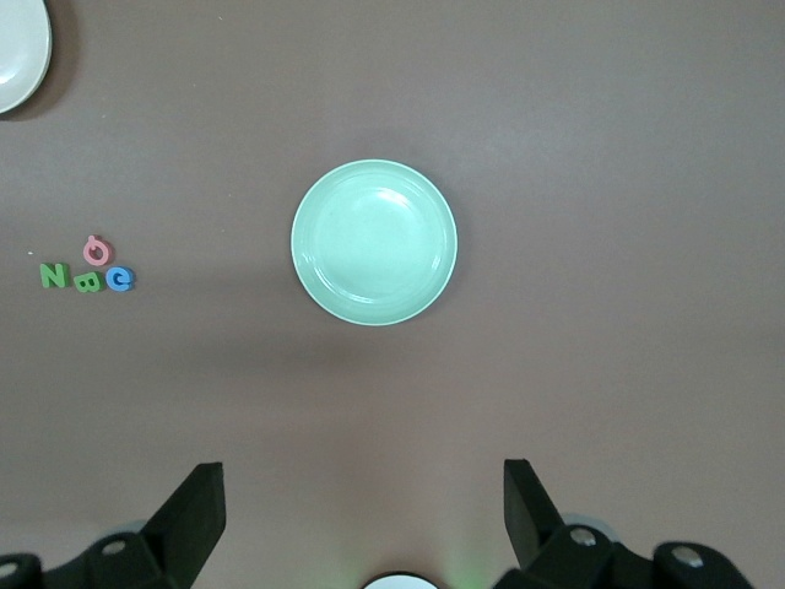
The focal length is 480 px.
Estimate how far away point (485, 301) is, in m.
0.601
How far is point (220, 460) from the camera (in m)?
0.654
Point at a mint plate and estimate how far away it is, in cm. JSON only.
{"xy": [373, 242], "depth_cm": 58.6}
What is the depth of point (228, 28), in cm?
54.6
